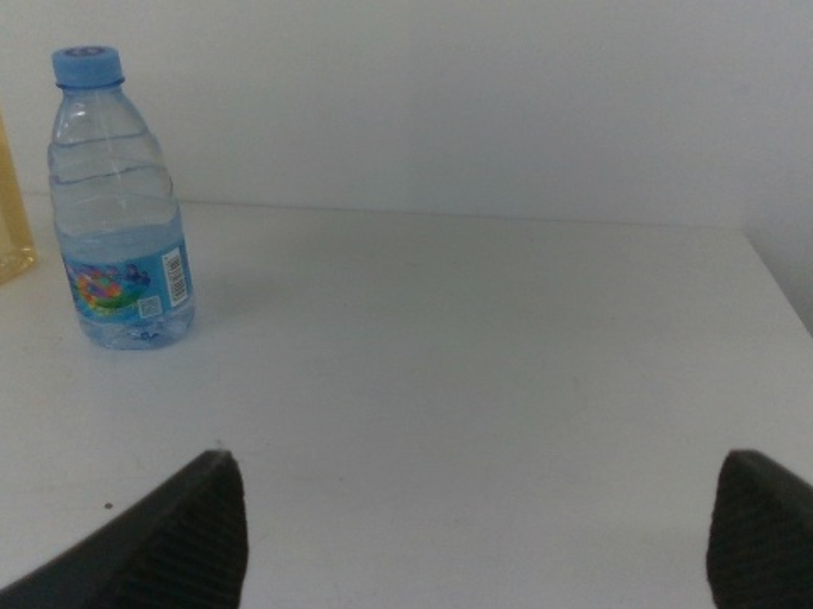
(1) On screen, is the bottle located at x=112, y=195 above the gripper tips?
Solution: Yes
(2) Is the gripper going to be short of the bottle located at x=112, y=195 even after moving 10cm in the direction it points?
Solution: Yes
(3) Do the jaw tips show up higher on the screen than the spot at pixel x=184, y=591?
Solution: Yes
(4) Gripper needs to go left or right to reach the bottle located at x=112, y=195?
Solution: left
